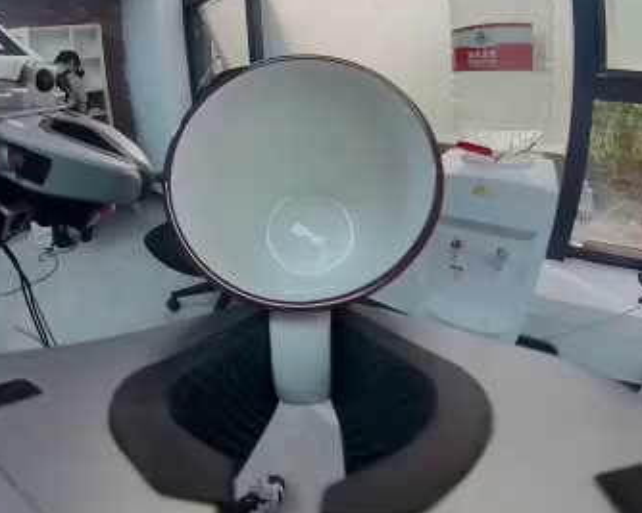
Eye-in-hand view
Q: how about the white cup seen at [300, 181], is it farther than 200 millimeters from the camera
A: No
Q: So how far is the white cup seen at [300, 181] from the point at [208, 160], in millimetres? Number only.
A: 34
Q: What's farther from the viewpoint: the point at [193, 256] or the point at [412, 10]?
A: point at [412, 10]
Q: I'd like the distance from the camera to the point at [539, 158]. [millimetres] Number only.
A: 642
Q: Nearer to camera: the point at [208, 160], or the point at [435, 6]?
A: point at [208, 160]
